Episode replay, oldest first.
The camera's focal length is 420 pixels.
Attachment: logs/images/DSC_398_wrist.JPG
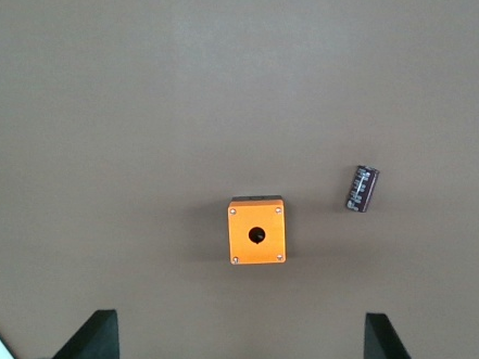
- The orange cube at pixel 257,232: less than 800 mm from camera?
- yes
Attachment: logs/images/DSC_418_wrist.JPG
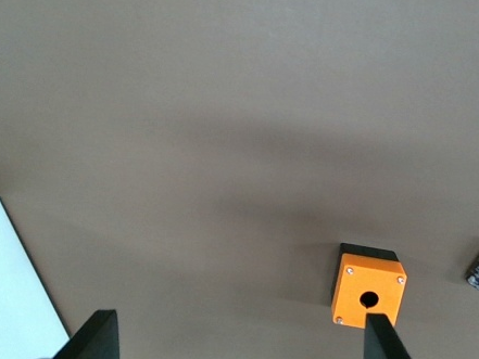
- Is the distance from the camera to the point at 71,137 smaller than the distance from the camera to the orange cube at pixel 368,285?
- no
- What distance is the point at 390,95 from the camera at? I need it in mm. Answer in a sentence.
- The camera is separated from the point at 390,95 by 469 mm.
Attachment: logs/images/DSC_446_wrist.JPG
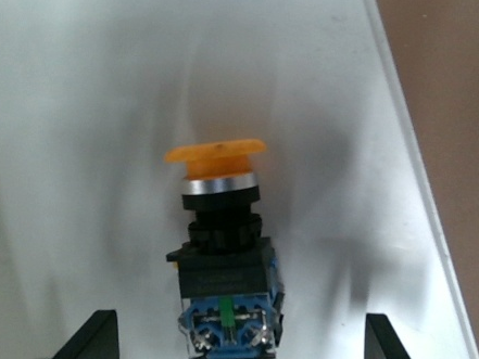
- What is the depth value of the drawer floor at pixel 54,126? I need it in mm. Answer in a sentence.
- Along the camera's viewing axis, the drawer floor at pixel 54,126 is 199 mm out.
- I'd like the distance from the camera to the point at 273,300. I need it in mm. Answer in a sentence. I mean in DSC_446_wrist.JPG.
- The point at 273,300 is at a depth of 159 mm.
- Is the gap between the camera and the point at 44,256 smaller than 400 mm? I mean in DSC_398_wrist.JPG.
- no
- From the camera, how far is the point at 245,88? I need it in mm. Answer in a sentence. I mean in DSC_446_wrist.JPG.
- The point at 245,88 appears at a camera distance of 179 mm.
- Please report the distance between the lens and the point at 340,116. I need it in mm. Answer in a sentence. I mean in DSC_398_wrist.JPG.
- The point at 340,116 appears at a camera distance of 568 mm.
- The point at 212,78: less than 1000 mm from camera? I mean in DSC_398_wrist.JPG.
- yes
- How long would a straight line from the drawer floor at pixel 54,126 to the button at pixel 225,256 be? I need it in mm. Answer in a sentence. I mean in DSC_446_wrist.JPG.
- In the real scene, the drawer floor at pixel 54,126 and the button at pixel 225,256 are separated by 105 mm, point to point.
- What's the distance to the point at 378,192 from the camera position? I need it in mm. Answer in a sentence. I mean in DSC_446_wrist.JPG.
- The distance between the camera and the point at 378,192 comes out to 169 mm.
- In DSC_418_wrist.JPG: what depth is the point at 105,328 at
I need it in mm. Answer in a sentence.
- Measured from the camera, the point at 105,328 is 142 mm away.
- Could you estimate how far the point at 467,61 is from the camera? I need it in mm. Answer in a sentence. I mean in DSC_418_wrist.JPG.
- The point at 467,61 appears at a camera distance of 446 mm.
